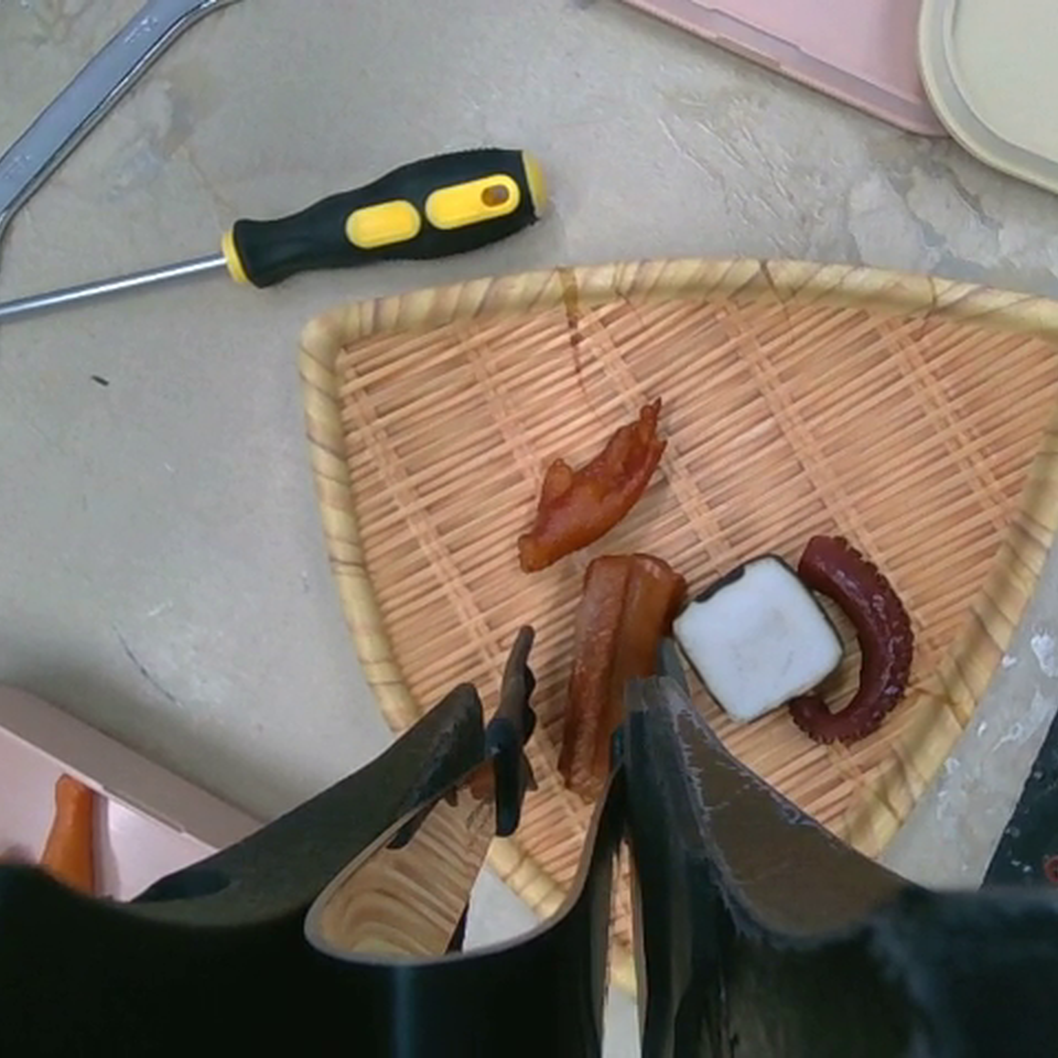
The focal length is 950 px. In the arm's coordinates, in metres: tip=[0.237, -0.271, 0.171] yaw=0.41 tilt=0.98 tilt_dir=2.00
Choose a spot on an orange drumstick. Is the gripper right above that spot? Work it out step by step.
Orange drumstick: pixel (80, 836)
Spot straight below the gripper: (596, 683)
Offset right in the image ≈ -0.158 m
Offset up in the image ≈ -0.048 m
Image right, in the arm's axes = (cos(yaw), sin(yaw)) = (cos(0.41), sin(0.41)) = (0.917, 0.399)
Image up, in the arm's axes = (-sin(yaw), cos(yaw)) = (-0.399, 0.917)
Move = offset right × image right + offset up × image up = -0.158 × (0.917, 0.399) + (-0.048) × (-0.399, 0.917) = (-0.126, -0.107) m
New position = tip + move = (0.237, -0.271) + (-0.126, -0.107) = (0.111, -0.378) m
Distance to move = √((-0.126)² + (-0.107)²) = 0.165 m
Lined up (within 0.02 m)? 0.165 ≥ 0.02, so no
